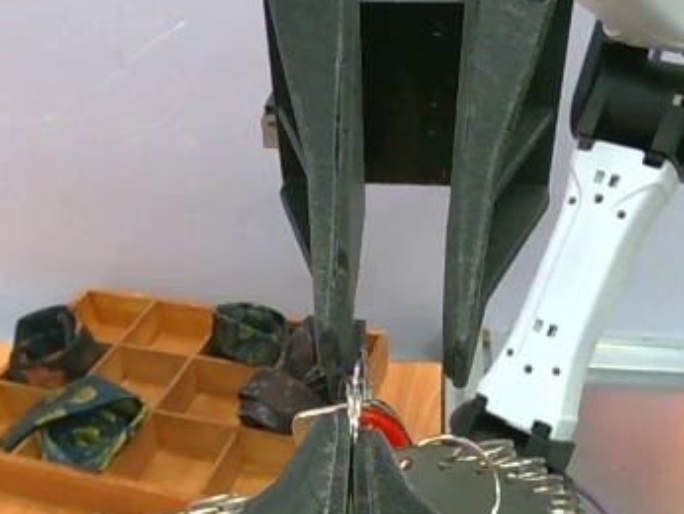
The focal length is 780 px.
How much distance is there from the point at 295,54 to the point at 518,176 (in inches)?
2.66

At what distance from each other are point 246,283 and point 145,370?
154 mm

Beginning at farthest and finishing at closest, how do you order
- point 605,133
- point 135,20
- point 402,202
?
1. point 402,202
2. point 135,20
3. point 605,133

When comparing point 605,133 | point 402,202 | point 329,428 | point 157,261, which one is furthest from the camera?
point 157,261

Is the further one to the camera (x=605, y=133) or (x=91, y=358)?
(x=91, y=358)

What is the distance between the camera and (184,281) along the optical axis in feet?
2.850

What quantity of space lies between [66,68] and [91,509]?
16.41 inches

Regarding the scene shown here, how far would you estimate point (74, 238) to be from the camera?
0.856m

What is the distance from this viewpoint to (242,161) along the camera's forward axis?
789mm

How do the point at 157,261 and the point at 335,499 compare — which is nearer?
the point at 335,499

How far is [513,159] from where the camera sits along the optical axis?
17.5cm

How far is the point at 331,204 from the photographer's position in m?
0.157

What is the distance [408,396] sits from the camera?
2.543 feet

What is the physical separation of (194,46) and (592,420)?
1.697ft

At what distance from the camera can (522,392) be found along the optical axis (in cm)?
50.4

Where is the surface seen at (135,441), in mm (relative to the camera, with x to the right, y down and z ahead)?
(-179, 160, 659)

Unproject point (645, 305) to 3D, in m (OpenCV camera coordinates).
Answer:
(0.324, 0.052, 0.817)

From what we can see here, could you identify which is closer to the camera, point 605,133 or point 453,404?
point 605,133

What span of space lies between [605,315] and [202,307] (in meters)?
0.455

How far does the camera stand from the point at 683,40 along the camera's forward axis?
1.489 feet

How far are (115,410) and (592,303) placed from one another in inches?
16.01

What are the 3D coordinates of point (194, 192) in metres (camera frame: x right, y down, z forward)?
(-0.152, -0.065, 0.815)

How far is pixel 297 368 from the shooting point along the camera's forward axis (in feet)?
2.246
